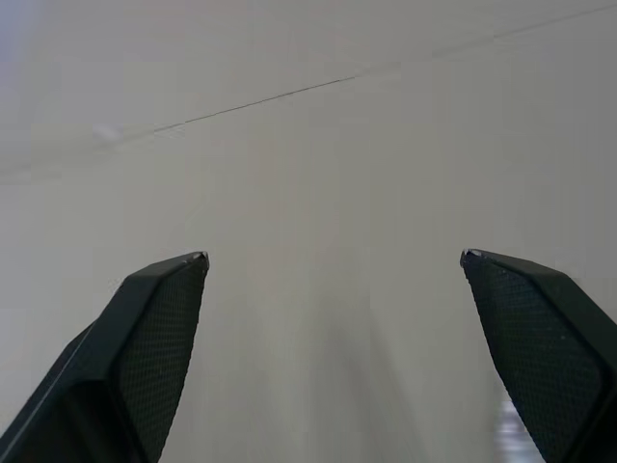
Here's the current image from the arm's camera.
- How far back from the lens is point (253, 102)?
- It's roughly 26cm from the lens.
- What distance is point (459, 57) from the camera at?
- Close to 24cm.
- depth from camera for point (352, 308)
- About 16cm from the camera.
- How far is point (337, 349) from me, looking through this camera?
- That's 15cm.
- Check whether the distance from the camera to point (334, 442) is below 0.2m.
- yes
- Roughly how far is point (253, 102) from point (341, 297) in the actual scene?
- 16cm
